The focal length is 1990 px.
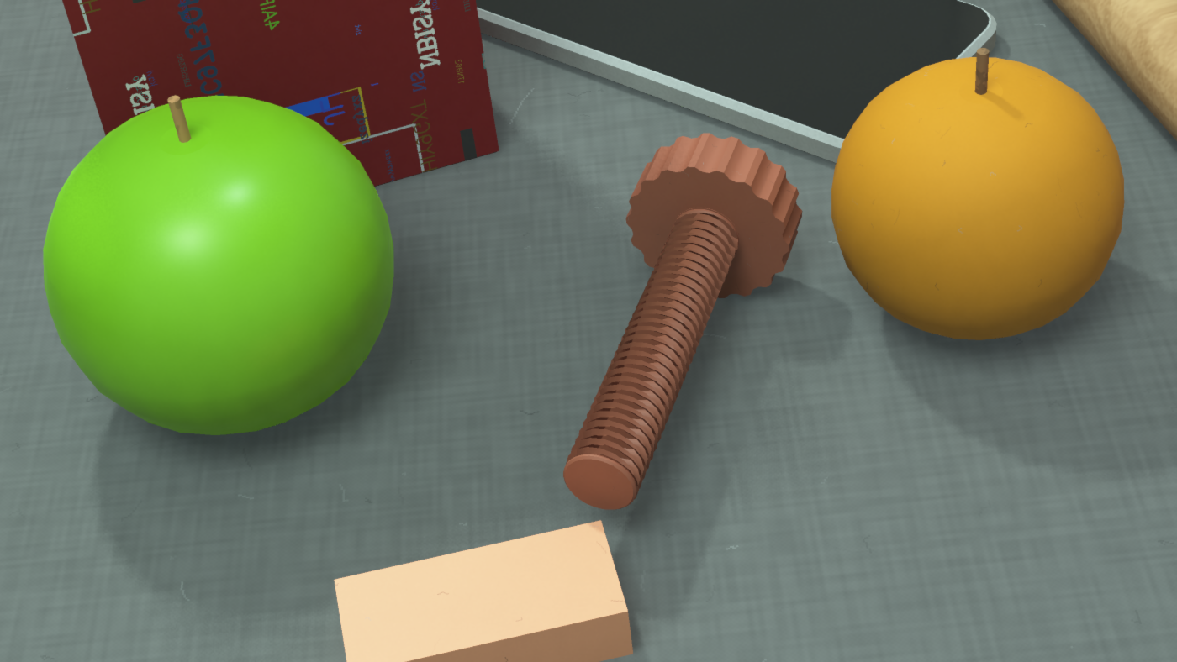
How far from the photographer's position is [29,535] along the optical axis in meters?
0.430

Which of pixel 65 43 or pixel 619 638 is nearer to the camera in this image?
pixel 619 638

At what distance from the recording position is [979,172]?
408 millimetres

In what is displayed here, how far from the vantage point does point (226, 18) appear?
46.4 centimetres

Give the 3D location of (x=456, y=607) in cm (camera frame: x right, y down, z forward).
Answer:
(-2.6, 5.4, 38.7)

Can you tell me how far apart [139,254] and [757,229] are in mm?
137

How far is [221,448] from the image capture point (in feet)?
1.458

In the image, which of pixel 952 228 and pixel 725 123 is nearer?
pixel 952 228

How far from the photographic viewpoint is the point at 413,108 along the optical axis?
49.7cm

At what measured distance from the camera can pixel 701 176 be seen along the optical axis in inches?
17.41

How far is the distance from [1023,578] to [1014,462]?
0.032m

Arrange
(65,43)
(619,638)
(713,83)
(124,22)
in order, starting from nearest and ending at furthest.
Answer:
(619,638), (124,22), (713,83), (65,43)

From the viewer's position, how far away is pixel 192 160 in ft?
1.340

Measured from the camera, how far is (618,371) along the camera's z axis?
16.33 inches

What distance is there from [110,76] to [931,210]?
19.2 cm

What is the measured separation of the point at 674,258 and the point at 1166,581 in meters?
0.123

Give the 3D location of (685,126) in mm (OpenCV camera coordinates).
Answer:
(25, -53, 516)
